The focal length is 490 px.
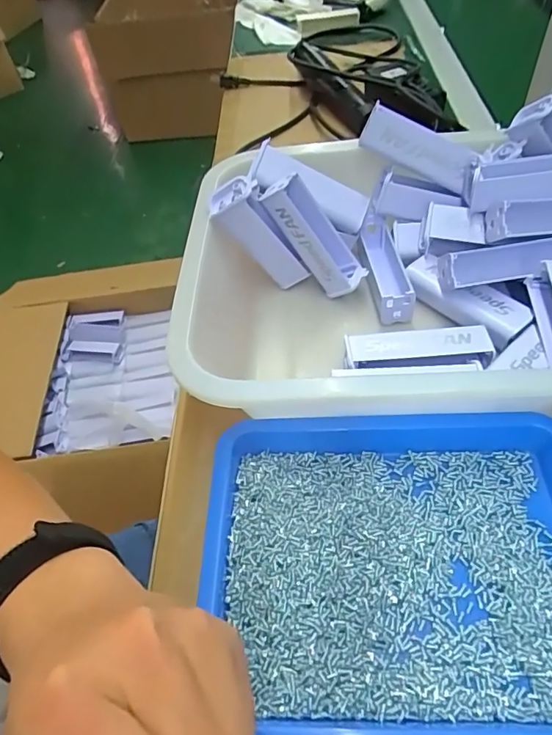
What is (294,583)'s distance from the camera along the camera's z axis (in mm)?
274

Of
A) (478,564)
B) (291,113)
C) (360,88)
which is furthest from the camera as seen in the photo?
(291,113)

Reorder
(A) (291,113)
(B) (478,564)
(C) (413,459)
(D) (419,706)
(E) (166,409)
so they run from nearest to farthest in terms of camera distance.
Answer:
(D) (419,706) → (B) (478,564) → (C) (413,459) → (A) (291,113) → (E) (166,409)

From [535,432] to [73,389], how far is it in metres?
0.781

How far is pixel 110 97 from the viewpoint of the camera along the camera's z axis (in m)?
1.953

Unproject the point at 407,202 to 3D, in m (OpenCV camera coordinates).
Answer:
(0.108, -0.135, 0.406)

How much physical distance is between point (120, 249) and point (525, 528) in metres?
1.828

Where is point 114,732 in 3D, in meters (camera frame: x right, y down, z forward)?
(-0.041, 0.092, 0.125)

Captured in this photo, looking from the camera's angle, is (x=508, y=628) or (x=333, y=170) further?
(x=333, y=170)

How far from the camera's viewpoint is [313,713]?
0.235 metres

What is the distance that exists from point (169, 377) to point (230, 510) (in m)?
0.613

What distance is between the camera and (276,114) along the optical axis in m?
0.649

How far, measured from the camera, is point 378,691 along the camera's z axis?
9.45 inches

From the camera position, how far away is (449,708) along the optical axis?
0.234 meters

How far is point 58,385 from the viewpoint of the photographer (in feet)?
2.918

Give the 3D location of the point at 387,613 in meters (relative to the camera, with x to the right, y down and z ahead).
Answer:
(0.060, 0.132, 0.264)

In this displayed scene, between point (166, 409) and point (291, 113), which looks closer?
point (291, 113)

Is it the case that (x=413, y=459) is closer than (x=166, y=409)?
Yes

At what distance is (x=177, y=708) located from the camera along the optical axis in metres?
0.135

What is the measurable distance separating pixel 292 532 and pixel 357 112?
1.607 feet

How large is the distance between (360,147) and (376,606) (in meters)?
0.329

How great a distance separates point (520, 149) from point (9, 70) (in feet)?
8.144

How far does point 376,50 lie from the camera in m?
0.730
